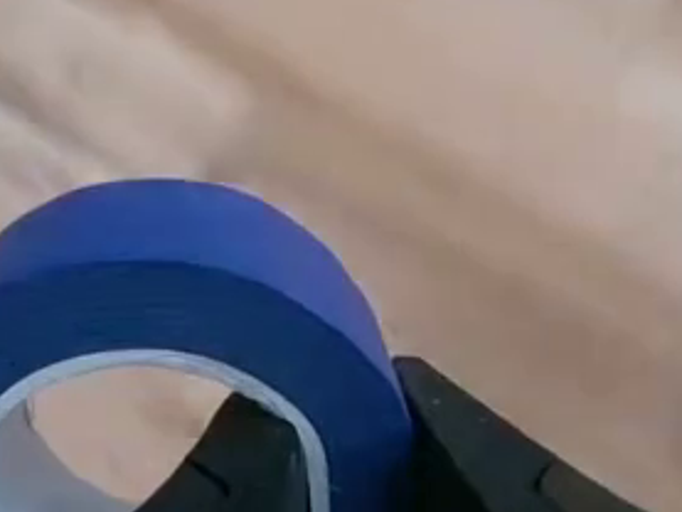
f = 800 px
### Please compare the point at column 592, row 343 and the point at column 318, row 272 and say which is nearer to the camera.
The nearer one is the point at column 318, row 272.

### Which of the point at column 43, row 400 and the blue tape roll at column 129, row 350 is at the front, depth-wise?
The blue tape roll at column 129, row 350 is nearer.

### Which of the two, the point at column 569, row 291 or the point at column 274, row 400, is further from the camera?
The point at column 569, row 291 is further away.

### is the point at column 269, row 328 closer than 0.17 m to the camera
Yes.

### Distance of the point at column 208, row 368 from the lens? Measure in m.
The depth is 0.082 m.

